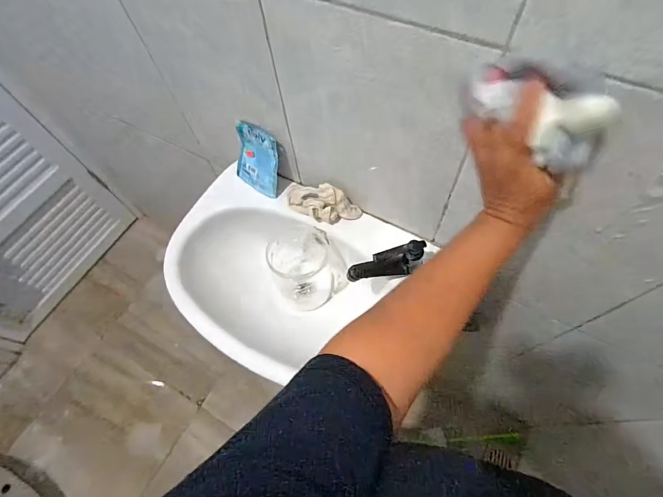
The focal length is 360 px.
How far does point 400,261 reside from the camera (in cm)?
49.9

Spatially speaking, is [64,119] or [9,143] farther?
[64,119]

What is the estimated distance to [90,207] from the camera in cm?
136.2

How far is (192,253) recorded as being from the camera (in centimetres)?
58.0

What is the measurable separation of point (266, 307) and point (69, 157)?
1058mm

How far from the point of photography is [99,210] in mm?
1407

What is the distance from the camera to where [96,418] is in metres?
1.35

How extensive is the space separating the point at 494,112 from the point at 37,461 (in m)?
1.75

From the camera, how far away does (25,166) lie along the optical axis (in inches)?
43.41

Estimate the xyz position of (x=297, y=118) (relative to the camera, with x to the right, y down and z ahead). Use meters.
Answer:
(-0.046, -0.178, 0.490)

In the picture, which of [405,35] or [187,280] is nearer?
[405,35]

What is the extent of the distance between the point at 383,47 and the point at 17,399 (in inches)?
60.52

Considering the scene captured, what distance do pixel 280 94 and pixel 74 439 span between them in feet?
4.99

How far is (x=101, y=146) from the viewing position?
4.370ft

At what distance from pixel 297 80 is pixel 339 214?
0.22m

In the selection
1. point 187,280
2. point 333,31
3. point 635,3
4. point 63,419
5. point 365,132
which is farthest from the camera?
point 63,419

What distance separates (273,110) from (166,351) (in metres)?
1.07

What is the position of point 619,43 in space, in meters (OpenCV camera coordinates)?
(0.193, -0.137, 0.235)

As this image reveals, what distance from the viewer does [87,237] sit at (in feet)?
4.60

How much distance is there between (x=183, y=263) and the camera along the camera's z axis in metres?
0.58

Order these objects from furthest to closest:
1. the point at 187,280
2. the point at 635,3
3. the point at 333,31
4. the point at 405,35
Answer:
the point at 187,280, the point at 333,31, the point at 405,35, the point at 635,3

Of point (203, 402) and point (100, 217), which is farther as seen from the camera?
point (100, 217)

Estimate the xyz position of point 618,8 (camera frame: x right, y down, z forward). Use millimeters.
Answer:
(182, -152, 222)
